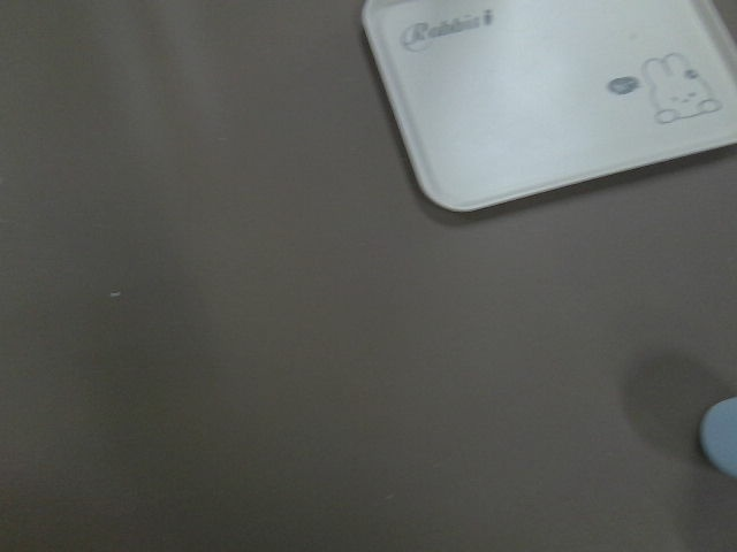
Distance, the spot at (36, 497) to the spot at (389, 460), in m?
Roughly 0.269 meters in a straight line.

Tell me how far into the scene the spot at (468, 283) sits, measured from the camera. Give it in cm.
Somewhere near 42.2 centimeters.

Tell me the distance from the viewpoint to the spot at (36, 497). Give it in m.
Roughly 0.403 meters from the viewpoint.

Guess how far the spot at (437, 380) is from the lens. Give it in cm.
It's about 40.7 centimeters away.

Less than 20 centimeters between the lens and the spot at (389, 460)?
nope

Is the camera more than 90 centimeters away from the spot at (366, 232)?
nope

